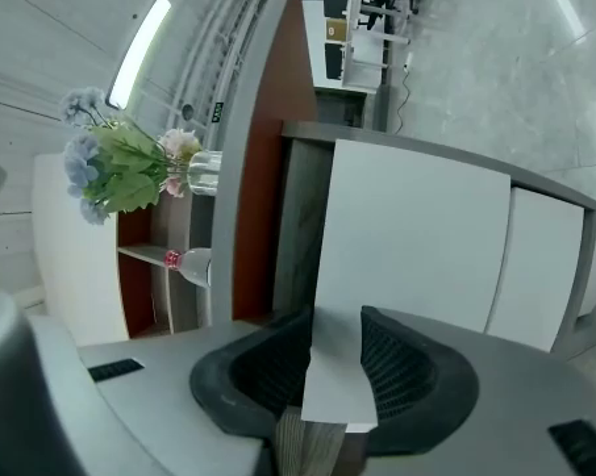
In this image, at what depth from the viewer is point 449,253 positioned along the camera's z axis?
3.38 inches

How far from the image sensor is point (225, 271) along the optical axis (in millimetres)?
85

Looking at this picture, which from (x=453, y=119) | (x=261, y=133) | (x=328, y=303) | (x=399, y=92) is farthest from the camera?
(x=399, y=92)

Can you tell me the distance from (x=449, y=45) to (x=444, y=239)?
1.710m

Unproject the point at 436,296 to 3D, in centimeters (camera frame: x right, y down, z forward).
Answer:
(8.0, 3.8, 10.0)

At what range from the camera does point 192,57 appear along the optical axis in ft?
6.189

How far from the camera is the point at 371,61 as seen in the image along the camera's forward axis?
2347 millimetres

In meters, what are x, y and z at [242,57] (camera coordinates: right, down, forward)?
(-1.176, -3.257, 2.785)

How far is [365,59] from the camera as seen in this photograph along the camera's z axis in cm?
236.1

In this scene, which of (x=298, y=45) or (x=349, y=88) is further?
(x=349, y=88)

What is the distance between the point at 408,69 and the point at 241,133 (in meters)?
2.588

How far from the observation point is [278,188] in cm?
12.7

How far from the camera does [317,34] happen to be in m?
2.432

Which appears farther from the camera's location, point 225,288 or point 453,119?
point 453,119

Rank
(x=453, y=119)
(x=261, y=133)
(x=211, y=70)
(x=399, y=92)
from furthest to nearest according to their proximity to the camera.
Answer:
(x=211, y=70)
(x=399, y=92)
(x=453, y=119)
(x=261, y=133)

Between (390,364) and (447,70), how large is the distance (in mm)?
1658

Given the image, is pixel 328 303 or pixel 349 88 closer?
pixel 328 303

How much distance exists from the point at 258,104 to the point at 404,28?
3.263m

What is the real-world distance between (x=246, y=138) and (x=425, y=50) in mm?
2190

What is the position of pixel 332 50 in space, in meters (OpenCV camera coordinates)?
(0.346, -2.382, 1.846)

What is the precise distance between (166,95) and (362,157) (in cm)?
286.4

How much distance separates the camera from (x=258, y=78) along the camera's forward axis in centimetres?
7.0

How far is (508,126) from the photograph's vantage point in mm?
433
